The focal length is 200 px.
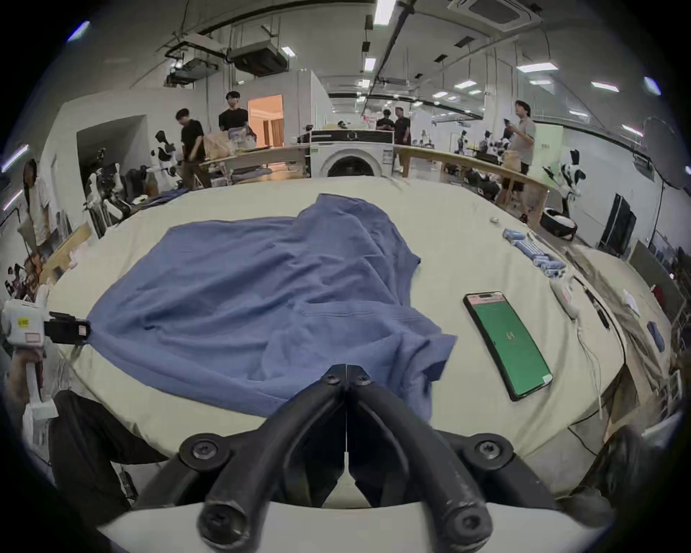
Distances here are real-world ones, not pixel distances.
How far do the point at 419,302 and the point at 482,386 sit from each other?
0.442ft

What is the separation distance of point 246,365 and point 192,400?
0.071m

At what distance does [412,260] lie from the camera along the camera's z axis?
0.315 metres

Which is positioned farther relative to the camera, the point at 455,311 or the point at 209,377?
the point at 455,311

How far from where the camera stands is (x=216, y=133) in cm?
118.7

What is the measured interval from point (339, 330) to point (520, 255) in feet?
1.569

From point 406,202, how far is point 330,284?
46.7cm

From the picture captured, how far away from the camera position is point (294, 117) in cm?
462.9

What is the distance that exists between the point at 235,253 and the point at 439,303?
34.7 centimetres

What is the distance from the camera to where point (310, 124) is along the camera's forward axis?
483.1 centimetres

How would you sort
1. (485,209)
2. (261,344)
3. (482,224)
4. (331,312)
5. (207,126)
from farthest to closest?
(207,126), (485,209), (482,224), (331,312), (261,344)

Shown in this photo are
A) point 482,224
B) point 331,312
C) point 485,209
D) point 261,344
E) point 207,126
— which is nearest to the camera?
point 261,344

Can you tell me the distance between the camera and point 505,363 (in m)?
0.173

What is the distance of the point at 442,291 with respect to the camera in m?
0.280

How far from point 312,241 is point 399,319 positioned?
21.7 cm

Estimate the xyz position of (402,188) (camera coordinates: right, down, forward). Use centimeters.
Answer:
(23.3, -35.8, 76.4)

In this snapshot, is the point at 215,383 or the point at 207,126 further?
the point at 207,126

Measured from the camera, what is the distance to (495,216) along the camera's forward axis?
59.3 cm

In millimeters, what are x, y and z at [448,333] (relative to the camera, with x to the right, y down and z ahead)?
(124, 69, 221)

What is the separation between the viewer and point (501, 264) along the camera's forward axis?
0.341 meters

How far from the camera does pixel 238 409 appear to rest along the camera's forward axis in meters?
0.133

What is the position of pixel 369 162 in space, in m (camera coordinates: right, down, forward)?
(0.172, -0.810, 1.303)
